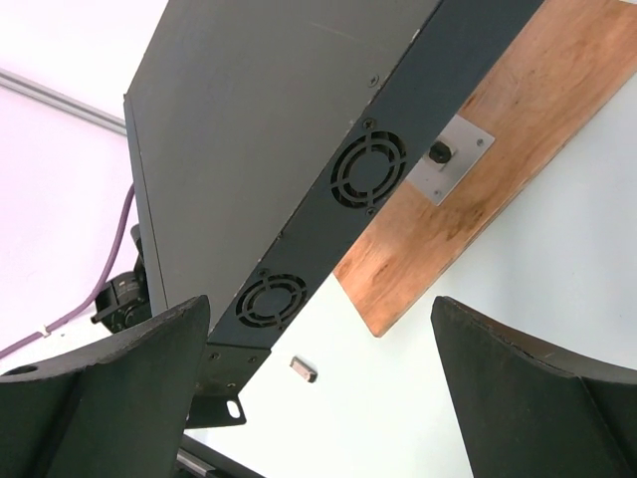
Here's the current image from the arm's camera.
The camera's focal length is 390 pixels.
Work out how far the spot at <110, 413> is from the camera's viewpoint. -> 3.1 inches
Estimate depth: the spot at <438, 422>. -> 16.4 inches
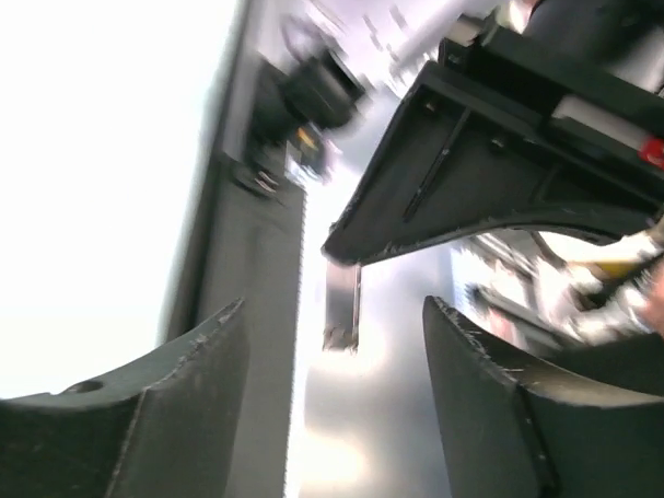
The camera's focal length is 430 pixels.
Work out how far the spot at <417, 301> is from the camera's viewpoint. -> 26.3 inches
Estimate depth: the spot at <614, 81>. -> 5.4 inches
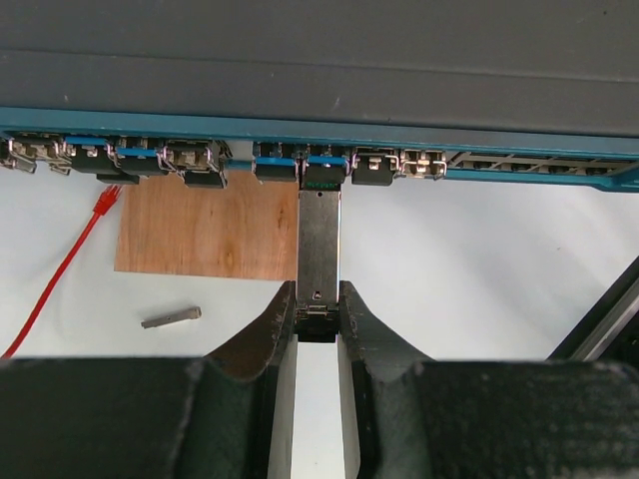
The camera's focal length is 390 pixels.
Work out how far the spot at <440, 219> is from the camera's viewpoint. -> 16.8 inches
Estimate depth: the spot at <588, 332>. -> 16.9 inches
